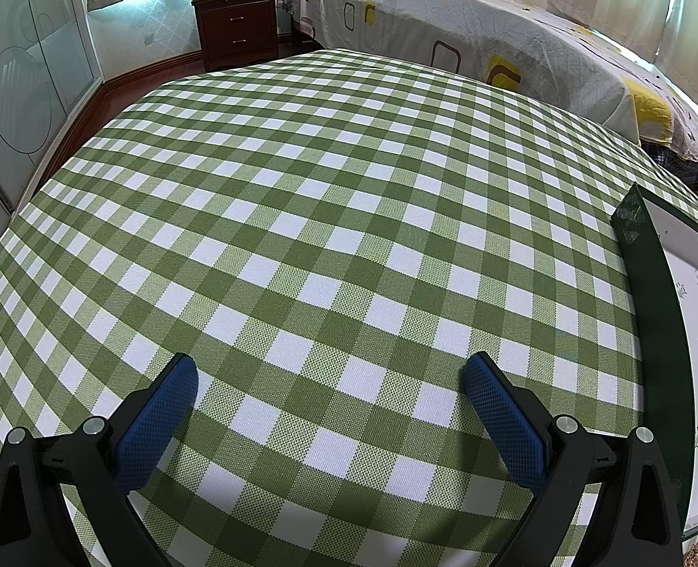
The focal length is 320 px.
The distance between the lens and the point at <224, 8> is 1.162 m.
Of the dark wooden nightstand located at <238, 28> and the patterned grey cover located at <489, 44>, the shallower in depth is the patterned grey cover.
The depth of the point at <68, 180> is 0.170 m.
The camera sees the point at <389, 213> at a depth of 0.159 m.
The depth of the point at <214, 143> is 0.191 m.
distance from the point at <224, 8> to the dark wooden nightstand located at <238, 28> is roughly 0.158 m
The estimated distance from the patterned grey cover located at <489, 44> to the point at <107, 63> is 2.310 m.
